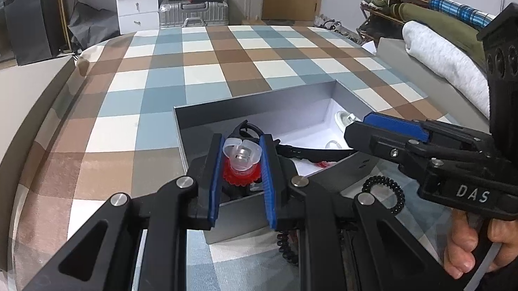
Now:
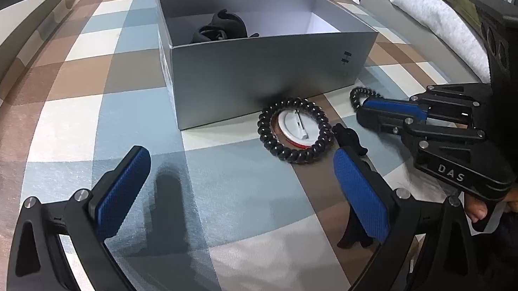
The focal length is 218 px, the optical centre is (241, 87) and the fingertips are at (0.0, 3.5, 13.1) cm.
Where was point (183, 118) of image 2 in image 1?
[210, 234]
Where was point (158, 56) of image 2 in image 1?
[179, 158]
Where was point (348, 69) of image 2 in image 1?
[365, 170]
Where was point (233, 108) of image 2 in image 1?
[255, 223]
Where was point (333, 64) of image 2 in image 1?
[350, 169]
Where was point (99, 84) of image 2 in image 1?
[125, 189]
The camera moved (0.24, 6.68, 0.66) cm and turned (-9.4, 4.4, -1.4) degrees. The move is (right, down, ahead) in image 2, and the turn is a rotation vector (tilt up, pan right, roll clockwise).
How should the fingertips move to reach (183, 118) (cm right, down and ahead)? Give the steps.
In image 1: (210, 234)
Lens distortion: too large to triangulate
Estimated depth ≈ 13.6 cm
Right of the camera ≈ -3.8 cm
Down from the camera ≈ 2.0 cm
From the fingertips = (right, down, depth) - fingertips = (-3.8, 2.0, 13.6) - (0.0, 3.5, 13.1) = (-3.8, -1.5, 0.5) cm
If I closed now, would that point be between the fingertips? maybe
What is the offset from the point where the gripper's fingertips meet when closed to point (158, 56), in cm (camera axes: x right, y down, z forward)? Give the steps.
In image 1: (179, 158)
Lens distortion: too large to triangulate
Estimated depth ≈ 20.3 cm
Right of the camera ≈ -8.3 cm
Down from the camera ≈ -3.1 cm
From the fingertips = (right, down, depth) - fingertips = (-8.3, -3.1, 20.3) - (0.0, 3.5, 13.1) = (-8.3, -6.6, 7.2) cm
If I closed now, would that point be between the fingertips? no
